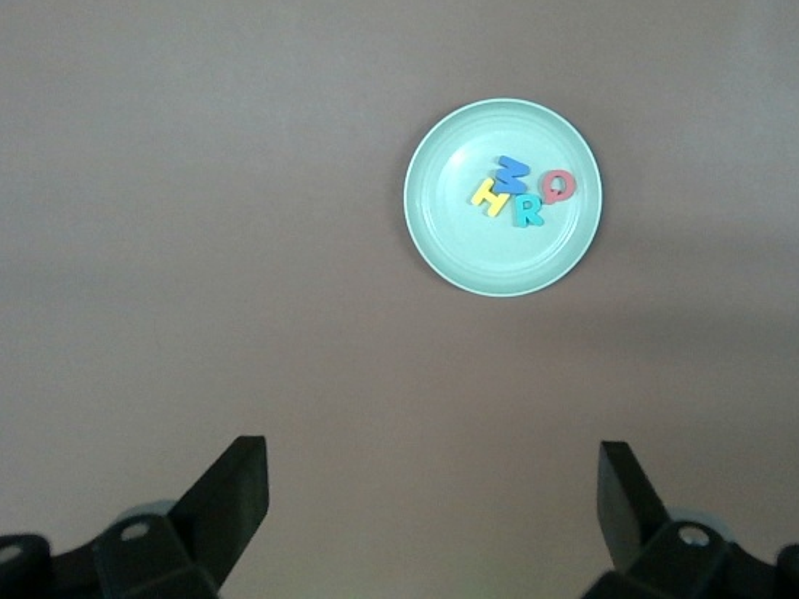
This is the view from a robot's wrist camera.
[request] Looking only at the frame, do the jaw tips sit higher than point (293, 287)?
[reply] no
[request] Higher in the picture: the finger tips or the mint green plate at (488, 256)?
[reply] the mint green plate at (488, 256)
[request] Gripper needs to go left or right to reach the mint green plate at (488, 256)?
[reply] right
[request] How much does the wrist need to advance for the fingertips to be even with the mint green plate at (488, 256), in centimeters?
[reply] approx. 43.9 centimeters
